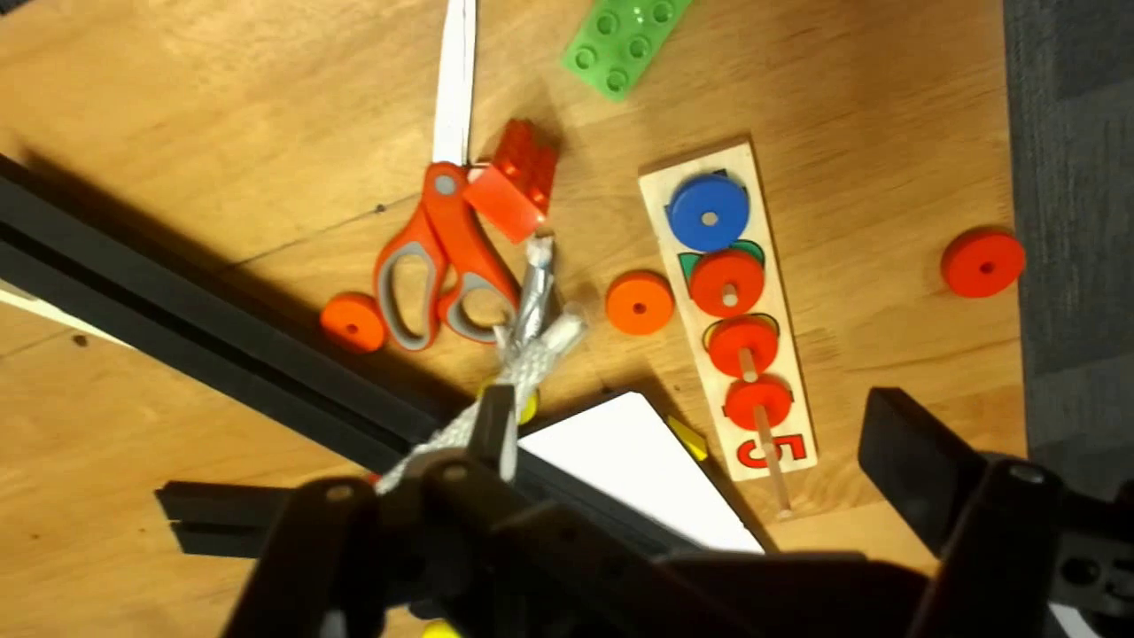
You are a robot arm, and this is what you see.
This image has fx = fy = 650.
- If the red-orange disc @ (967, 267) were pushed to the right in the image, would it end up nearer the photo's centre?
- No
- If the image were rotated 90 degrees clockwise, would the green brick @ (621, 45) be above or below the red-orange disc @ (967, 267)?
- Above
